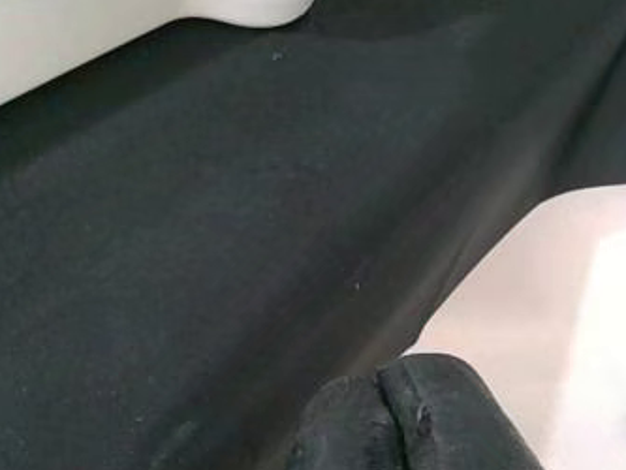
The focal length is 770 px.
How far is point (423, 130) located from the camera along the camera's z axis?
0.857 ft

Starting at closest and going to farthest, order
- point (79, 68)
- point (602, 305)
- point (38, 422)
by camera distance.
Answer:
point (38, 422) → point (79, 68) → point (602, 305)

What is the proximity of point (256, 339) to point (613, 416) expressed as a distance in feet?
1.54

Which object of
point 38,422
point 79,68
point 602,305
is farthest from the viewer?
point 602,305

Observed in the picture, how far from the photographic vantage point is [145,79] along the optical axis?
9.20 inches

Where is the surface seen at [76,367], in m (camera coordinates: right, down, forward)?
(-0.054, 0.030, 0.174)

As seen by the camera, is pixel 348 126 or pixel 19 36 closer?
pixel 19 36

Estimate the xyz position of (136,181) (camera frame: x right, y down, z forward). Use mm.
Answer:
(-48, -14, 211)

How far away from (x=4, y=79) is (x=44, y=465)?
0.319 feet

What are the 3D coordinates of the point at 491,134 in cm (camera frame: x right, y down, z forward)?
(6.5, -3.6, 28.1)

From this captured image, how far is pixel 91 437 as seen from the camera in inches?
6.49

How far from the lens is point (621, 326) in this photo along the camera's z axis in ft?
1.76

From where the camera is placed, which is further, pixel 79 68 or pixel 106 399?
pixel 79 68

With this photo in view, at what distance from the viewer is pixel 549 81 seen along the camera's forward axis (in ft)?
1.04

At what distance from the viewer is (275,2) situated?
0.26 meters

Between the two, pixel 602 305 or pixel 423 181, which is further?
pixel 602 305

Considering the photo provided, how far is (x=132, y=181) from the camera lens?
21.1 cm

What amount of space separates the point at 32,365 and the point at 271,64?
129mm

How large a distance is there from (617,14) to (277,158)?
0.22 meters

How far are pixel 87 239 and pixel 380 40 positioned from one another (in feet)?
0.45

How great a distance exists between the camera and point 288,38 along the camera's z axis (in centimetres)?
26.5

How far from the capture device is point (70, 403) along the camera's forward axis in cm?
16.8

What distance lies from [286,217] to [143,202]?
40mm
